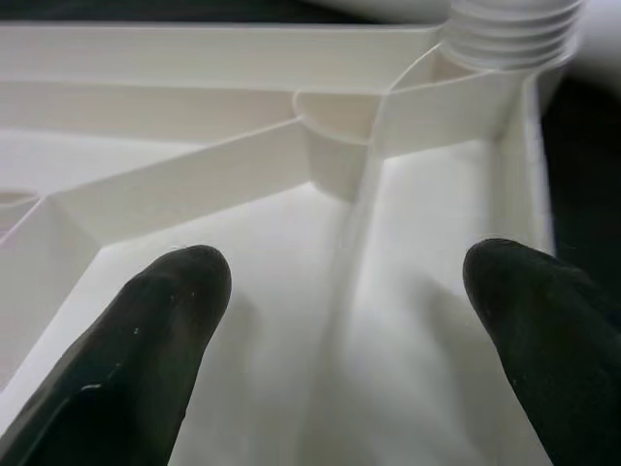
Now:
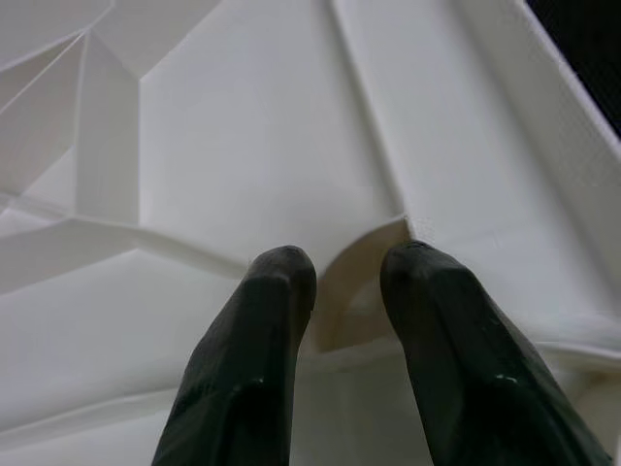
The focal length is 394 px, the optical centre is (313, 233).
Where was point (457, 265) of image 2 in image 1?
on the gripper
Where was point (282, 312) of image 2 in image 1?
on the gripper
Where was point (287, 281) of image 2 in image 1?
on the gripper
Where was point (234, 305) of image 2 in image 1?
on the gripper
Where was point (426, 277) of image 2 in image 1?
on the gripper
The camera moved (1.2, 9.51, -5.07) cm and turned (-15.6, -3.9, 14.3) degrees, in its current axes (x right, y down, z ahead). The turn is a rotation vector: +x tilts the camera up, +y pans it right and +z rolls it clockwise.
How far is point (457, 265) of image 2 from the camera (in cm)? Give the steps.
Match in image 1: it moves with the camera, so can't triangulate
Depth by eye ≈ 7.7 cm
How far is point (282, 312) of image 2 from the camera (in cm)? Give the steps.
Match in image 1: it moves with the camera, so can't triangulate
Depth by eye ≈ 6.9 cm
